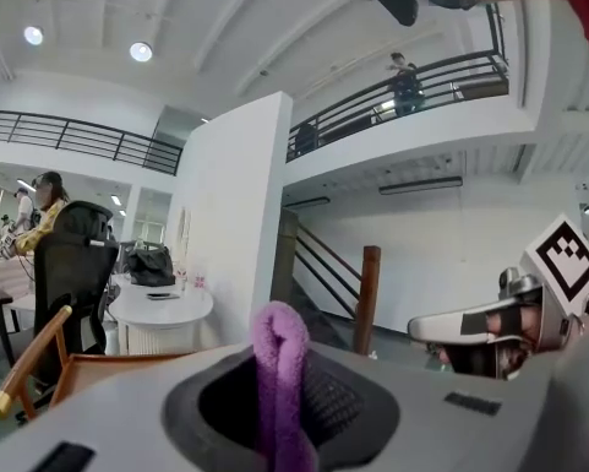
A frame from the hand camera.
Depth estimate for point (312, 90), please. 4.55 m
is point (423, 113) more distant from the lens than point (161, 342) yes
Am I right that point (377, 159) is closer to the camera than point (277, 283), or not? no
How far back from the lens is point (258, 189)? 0.94 m
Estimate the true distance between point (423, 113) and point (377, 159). 0.79 m
